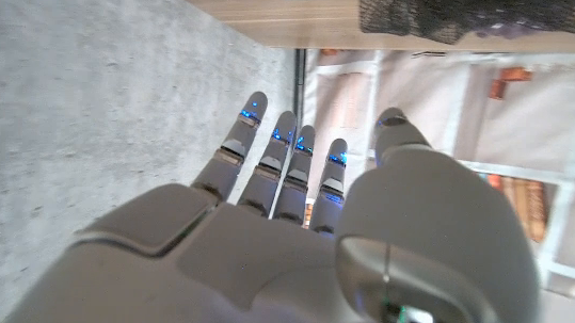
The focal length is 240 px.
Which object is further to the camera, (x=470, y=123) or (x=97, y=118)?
(x=470, y=123)

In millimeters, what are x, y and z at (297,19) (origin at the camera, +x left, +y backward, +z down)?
(-20, -457, -251)

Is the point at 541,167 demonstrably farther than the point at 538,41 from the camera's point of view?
Yes

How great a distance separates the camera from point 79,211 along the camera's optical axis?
38.7 cm

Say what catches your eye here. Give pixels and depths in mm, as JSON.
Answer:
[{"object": "netting", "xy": [482, 2], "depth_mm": 155}]

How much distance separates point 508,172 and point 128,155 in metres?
0.72

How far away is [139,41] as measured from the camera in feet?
1.36

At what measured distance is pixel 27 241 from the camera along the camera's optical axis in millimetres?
343

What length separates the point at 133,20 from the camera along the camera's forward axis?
40.3cm

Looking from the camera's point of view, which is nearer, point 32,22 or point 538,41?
point 32,22

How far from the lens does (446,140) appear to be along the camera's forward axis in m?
0.50

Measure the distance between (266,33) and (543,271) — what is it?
738mm

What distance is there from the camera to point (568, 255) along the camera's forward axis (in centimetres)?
40.8

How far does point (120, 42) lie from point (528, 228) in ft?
2.61

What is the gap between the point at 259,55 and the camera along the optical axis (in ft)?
2.23

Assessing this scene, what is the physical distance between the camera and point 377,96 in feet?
1.89

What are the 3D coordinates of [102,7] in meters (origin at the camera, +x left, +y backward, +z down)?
(0.269, -0.366, -0.208)

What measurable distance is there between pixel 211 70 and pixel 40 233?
0.39 m
